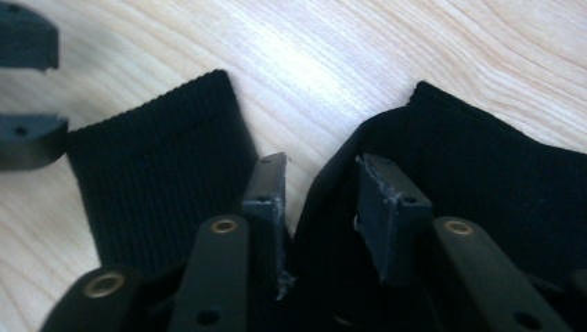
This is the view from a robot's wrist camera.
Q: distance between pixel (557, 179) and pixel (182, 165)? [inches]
Around 5 inches, point to point.
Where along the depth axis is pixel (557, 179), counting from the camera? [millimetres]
Roughly 100 millimetres.
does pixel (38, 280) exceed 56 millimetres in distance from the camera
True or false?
true
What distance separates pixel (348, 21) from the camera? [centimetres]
About 13 centimetres.
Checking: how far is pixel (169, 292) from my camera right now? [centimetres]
About 6 centimetres from the camera.
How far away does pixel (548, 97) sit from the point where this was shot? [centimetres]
12 centimetres or so.
